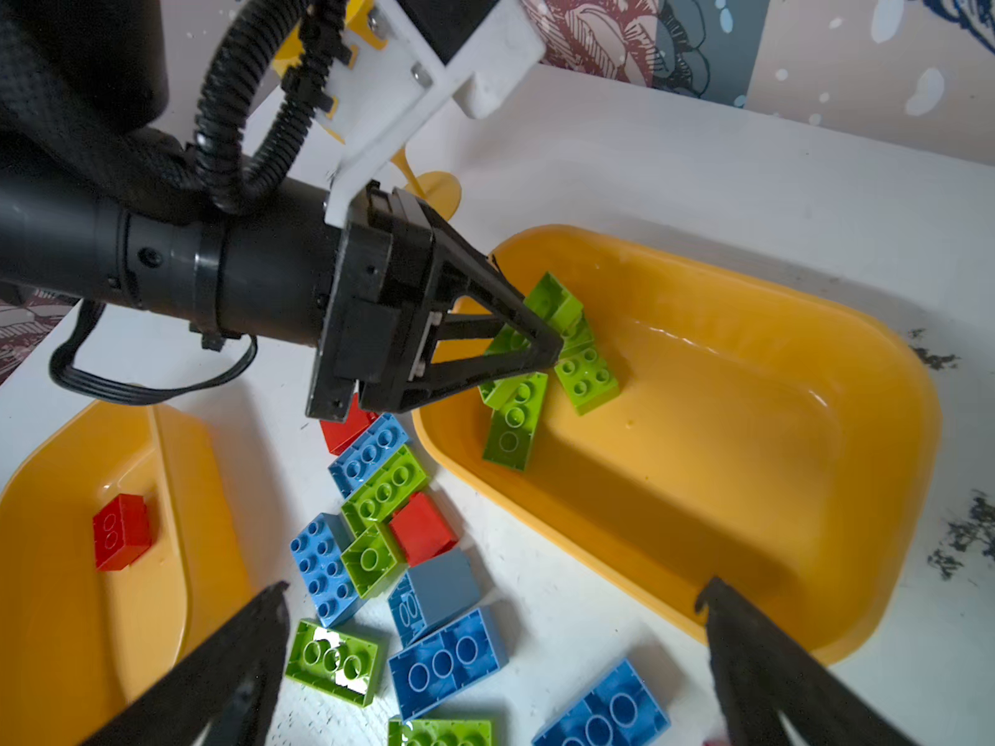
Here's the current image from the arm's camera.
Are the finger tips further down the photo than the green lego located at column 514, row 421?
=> yes
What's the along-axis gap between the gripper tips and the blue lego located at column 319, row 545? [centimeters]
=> ~14.7cm
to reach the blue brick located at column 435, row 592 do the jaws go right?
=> no
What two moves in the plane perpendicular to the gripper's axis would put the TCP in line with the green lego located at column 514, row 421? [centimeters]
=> right 1.4cm, down 7.4cm
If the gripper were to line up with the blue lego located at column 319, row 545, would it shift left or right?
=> left
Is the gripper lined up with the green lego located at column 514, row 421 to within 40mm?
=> no
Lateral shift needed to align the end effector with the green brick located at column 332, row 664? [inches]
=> left 4.1in
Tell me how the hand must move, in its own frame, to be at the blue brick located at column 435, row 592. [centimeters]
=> left 3.5cm, down 13.5cm, forward 10.4cm
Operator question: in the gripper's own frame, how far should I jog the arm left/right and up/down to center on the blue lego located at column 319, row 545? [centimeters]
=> left 12.1cm, down 14.7cm
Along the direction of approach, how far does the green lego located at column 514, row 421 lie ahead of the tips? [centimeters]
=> ~18.0cm
